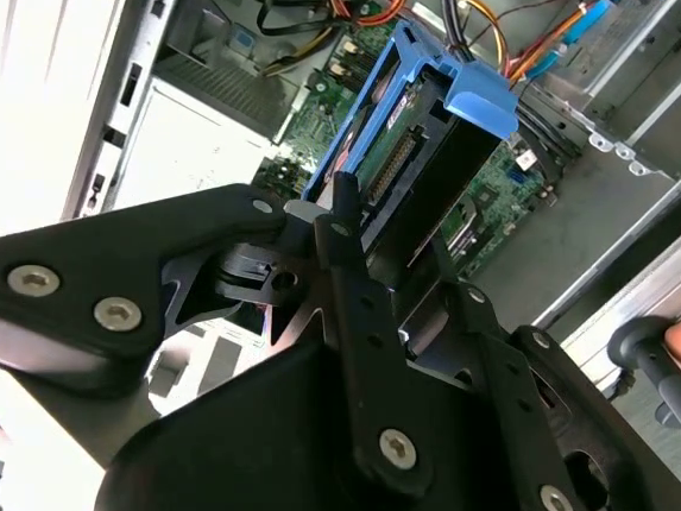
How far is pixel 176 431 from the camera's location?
0.200ft

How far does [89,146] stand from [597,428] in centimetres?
30.4

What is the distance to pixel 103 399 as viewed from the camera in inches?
2.69

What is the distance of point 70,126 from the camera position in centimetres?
28.4

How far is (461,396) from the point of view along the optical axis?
89mm

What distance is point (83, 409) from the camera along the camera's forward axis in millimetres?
66

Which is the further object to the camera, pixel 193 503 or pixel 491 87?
pixel 491 87

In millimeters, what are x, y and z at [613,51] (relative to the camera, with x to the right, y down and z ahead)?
(168, -125, 283)

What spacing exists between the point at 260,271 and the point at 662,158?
13.85 inches

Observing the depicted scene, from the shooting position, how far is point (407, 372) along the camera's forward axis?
80 millimetres

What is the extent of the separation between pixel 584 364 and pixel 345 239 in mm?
589

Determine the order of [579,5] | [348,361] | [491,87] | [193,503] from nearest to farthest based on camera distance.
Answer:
[193,503]
[348,361]
[491,87]
[579,5]

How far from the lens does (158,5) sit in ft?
0.819

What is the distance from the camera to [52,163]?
298 mm

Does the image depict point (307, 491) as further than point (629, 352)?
No

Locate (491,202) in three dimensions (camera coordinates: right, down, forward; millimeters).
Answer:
(150, -52, 464)

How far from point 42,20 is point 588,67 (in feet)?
1.070

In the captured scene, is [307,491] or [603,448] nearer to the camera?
[307,491]

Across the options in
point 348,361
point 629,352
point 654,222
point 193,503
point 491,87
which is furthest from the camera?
point 629,352

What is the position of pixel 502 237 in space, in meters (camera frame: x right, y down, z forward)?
(0.167, -0.019, 0.484)

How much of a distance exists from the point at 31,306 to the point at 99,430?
19 millimetres

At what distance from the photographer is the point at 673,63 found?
382mm

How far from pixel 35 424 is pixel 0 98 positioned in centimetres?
28.8
